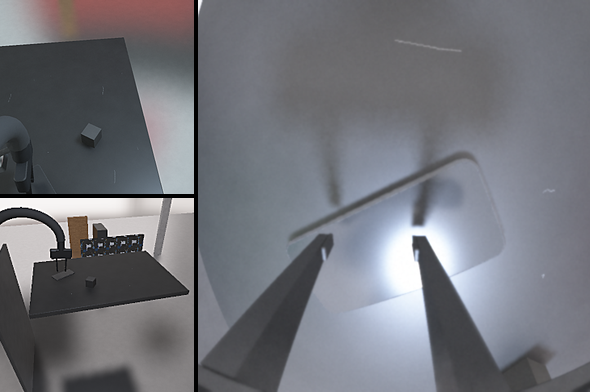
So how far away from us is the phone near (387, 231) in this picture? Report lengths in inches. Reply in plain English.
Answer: The picture puts the phone near (387, 231) at a depth of 5.5 in.
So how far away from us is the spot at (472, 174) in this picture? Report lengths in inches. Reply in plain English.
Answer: The picture puts the spot at (472, 174) at a depth of 5.0 in.
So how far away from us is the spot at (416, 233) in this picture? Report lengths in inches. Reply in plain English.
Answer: The picture puts the spot at (416, 233) at a depth of 5.5 in.
